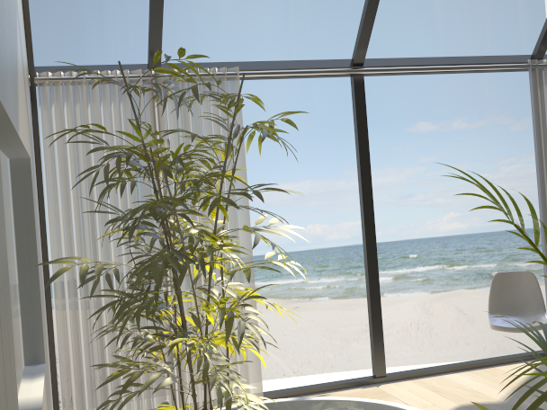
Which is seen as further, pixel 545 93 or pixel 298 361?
pixel 298 361

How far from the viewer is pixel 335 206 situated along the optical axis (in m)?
15.8

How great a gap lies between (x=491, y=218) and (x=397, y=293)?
7.89 ft

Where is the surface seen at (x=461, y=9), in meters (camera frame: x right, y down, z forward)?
(3.77, -3.91, 15.71)

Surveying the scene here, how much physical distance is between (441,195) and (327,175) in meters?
2.31

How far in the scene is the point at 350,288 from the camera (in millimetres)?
15794

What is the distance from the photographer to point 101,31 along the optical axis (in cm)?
1482

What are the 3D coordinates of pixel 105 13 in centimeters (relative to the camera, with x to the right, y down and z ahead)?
(-311, -355, 1485)

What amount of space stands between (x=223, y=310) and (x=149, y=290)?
0.89ft

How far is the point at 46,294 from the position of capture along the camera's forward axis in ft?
15.5

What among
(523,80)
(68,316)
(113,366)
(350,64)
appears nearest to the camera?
(113,366)

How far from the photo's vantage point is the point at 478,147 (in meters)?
15.7

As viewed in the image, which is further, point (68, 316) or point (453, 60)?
point (453, 60)

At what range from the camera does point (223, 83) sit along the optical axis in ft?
16.1

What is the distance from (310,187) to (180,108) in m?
10.9

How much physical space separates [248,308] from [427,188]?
13947 millimetres

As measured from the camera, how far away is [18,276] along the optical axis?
293 cm

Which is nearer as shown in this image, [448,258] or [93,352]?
[93,352]

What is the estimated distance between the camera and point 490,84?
51.6 feet

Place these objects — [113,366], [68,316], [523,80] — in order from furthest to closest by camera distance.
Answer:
[523,80] → [68,316] → [113,366]

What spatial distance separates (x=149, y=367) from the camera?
7.40ft

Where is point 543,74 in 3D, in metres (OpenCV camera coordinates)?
(1.89, -0.92, 5.49)

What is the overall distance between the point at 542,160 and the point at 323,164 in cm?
1031
